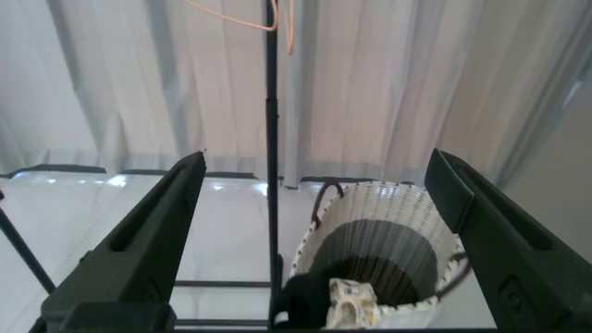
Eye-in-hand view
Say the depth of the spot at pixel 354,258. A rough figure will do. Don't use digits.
ninety-nine centimetres
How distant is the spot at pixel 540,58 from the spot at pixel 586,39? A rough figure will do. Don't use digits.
fourteen centimetres
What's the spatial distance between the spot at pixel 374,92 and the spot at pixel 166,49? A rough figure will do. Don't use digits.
ninety-three centimetres
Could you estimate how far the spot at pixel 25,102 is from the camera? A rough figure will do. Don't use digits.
one hundred forty-one centimetres
